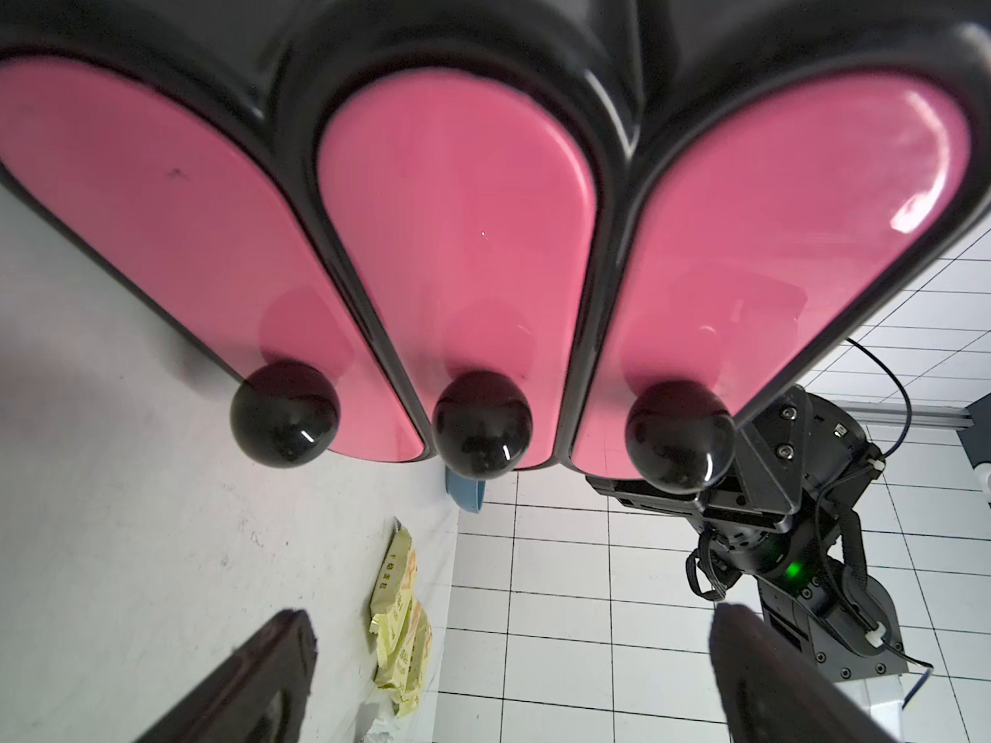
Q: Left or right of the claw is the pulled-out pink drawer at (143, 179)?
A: left
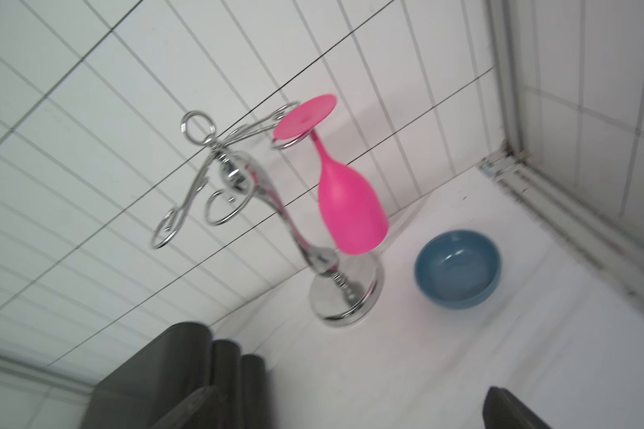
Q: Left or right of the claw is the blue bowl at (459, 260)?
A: right
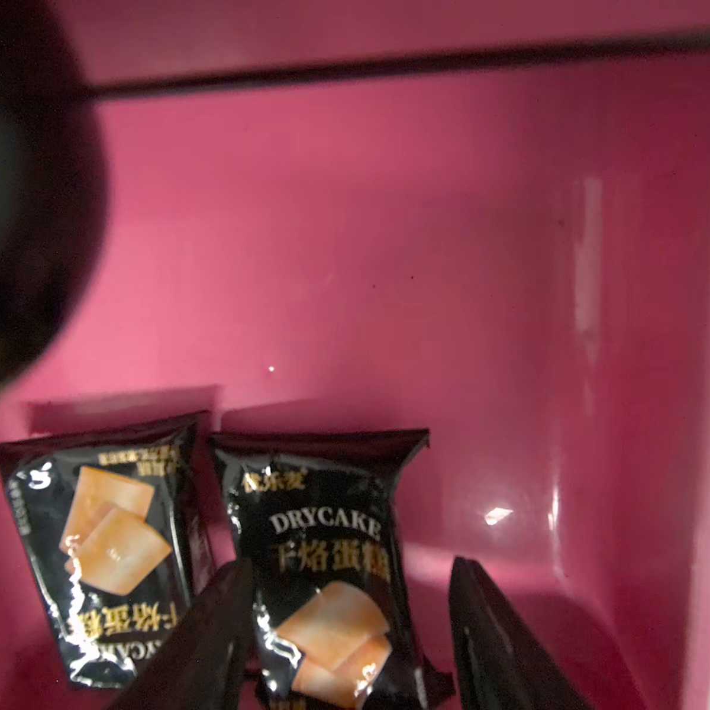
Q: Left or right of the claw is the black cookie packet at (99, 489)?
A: left
